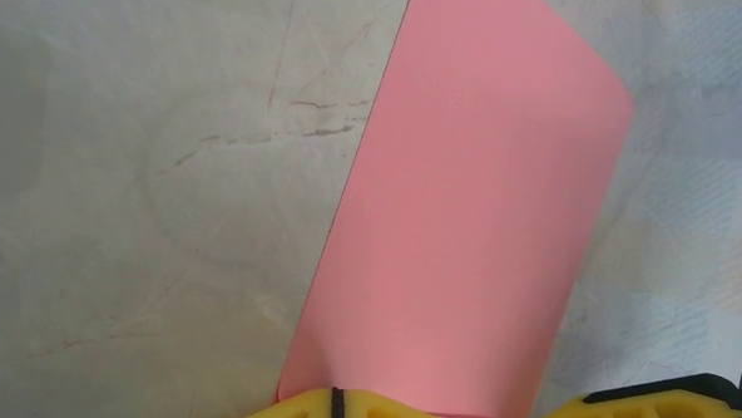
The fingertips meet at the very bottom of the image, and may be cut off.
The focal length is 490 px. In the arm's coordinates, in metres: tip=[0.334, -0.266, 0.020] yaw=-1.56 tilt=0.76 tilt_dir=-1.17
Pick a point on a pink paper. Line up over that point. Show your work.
Pink paper: pixel (500, 118)
Going straight down, the gripper lands at: (328, 410)
Offset right in the picture ≈ 0.050 m
Offset up in the picture ≈ 0.055 m
Picture right, in the arm's axes = (cos(yaw), sin(yaw)) = (cos(-1.56), sin(-1.56)) = (0.011, -1.000)
Picture up, in the arm's axes = (-sin(yaw), cos(yaw)) = (1.000, 0.011)
Move = offset right × picture right + offset up × picture up = 0.050 × (0.011, -1.000) + 0.055 × (1.000, 0.011) = (0.056, -0.049) m
Target = tip + move = (0.334, -0.266) + (0.056, -0.049) = (0.390, -0.315) m
Distance to move = √(0.056² + (-0.049)²) = 0.074 m
Lined up to begin with (within 0.02 m)? 0.074 ≥ 0.02, so no
